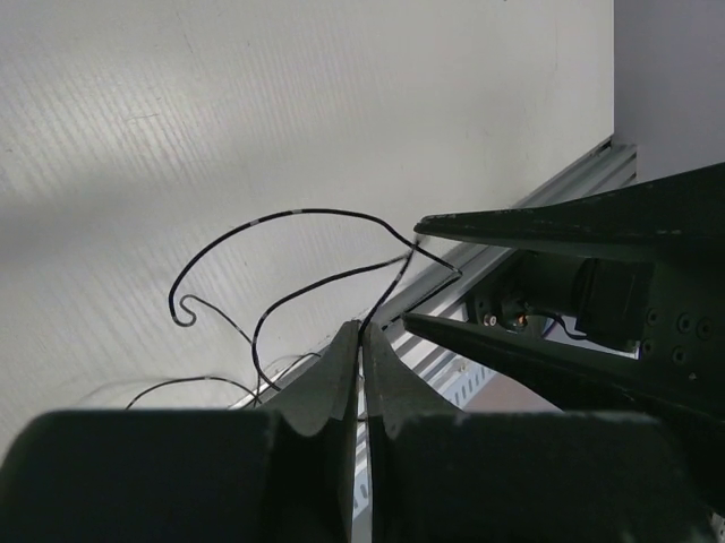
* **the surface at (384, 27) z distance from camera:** 30.0 centimetres
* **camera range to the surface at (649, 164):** 62.2 centimetres
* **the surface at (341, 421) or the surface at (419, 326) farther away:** The surface at (419, 326)
